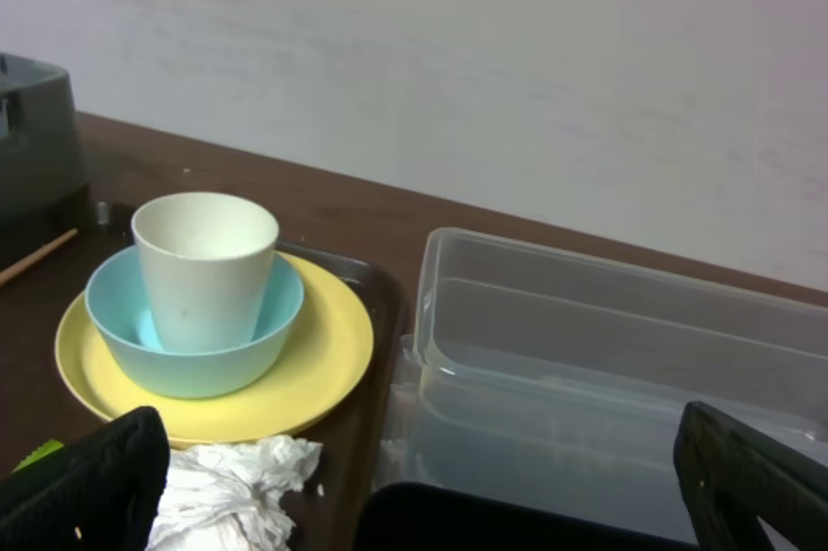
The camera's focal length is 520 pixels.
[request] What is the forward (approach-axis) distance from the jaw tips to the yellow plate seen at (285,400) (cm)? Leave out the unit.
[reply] 16.2
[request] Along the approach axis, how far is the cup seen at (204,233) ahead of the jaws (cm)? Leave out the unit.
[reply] 21.2
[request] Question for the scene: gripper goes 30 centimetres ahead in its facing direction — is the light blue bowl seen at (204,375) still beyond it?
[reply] No.
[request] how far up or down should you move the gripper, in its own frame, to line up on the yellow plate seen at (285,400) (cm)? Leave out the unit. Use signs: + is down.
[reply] 12.2
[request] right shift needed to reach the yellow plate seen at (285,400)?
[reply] No.
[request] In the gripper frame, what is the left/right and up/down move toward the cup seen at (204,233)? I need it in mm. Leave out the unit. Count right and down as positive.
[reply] -123, 40
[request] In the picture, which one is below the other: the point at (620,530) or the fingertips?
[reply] The point at (620,530).
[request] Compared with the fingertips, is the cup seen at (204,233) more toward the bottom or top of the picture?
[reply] Top.
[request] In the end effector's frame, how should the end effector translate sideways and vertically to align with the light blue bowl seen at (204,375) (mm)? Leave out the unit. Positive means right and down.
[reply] -112, 98
